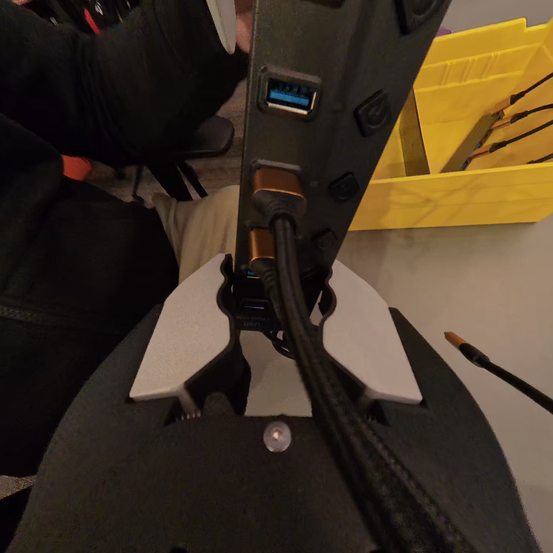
closer one (point [202, 490], point [473, 75]) ... point [202, 490]
the hub at [302, 125] distance from viewpoint (centimetres) ... 6.7
greater camera distance (point [253, 172], point [459, 282]) ... point [459, 282]
camera-to-point [437, 491] distance (centimetres) ... 4.2
depth at point [452, 40] (centimetres) ... 27.2
camera-to-point [328, 168] distance (centimetres) ... 7.6
